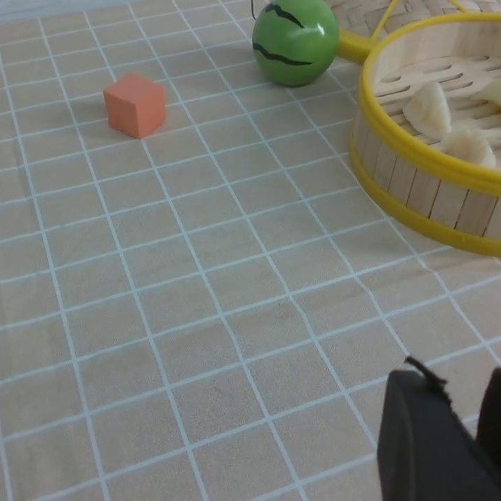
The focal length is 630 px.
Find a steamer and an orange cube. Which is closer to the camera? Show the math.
Steamer: at (471, 208), depth ≈ 40.7 cm
Orange cube: at (136, 104), depth ≈ 50.0 cm
Depths: 40.7 < 50.0
Closer: steamer
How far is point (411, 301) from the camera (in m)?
0.406
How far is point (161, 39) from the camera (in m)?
0.639
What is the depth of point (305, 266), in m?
0.427
